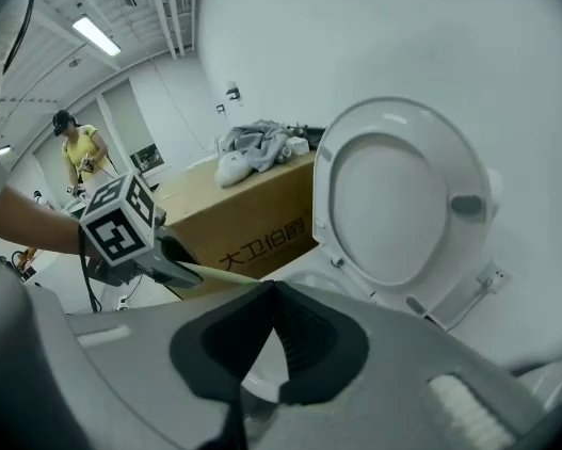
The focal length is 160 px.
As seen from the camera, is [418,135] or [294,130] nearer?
[418,135]

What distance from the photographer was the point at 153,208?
17.8 centimetres

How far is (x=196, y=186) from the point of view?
549 mm

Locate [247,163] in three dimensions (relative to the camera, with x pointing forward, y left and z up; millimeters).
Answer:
(515, 111, 206)

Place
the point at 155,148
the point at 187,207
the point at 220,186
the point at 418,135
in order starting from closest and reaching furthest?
the point at 418,135, the point at 187,207, the point at 220,186, the point at 155,148

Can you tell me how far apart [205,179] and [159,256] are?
475mm

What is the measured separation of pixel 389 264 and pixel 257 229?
381mm

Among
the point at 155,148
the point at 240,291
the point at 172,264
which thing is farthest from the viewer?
the point at 155,148

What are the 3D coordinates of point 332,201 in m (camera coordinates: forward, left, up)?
(0.379, -0.123, 0.056)

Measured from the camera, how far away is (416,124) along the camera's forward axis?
0.14 m

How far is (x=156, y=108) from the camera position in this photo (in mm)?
2127

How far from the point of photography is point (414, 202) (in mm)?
200

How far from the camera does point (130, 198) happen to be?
0.426 feet

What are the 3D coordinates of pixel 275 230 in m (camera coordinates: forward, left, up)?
(0.565, 0.018, -0.021)

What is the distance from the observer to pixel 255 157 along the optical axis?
51.8 centimetres

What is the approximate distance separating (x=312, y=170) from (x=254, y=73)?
0.91 metres

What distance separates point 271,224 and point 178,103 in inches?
134.16

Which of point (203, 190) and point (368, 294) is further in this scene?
point (203, 190)

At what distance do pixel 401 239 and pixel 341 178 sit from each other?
17.0 cm

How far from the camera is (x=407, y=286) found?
0.24m

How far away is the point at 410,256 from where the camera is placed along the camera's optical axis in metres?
0.23

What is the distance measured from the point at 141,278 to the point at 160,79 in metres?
3.43
